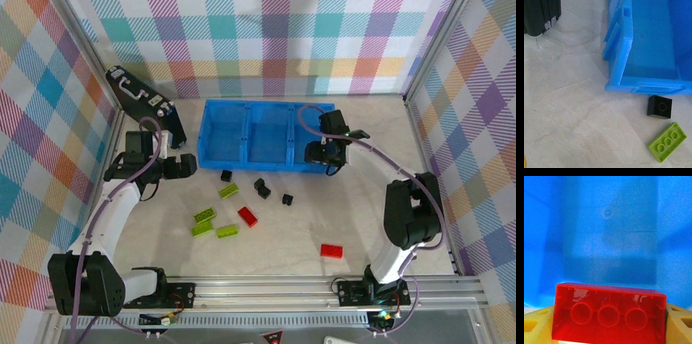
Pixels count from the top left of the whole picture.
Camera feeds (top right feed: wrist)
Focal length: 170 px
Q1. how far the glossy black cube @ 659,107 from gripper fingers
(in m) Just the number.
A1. 0.190

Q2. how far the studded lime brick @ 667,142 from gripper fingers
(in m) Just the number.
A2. 0.205

